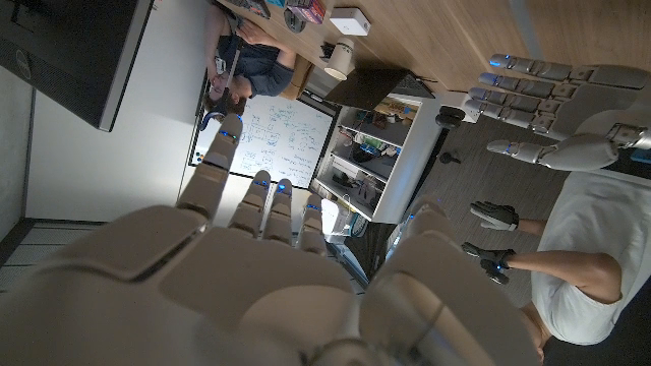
Operator: What's the distance from my viewpoint to the spot at [359, 191] (meters)? Format: JSON
Robot: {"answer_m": 2.24}
Operator: Compute the norm of the vector from the spot at [326, 134] to the spot at [311, 124]. [meters] Format: JSON
Robot: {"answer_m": 0.21}
Operator: Is the spot at [130, 83] nearer to the camera than the spot at [326, 134], or the other way round? Format: JSON
Robot: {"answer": "spot at [130, 83]"}
Operator: Pick the farther one: the spot at [311, 124] or the spot at [349, 157]. Format: JSON
Robot: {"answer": "spot at [349, 157]"}
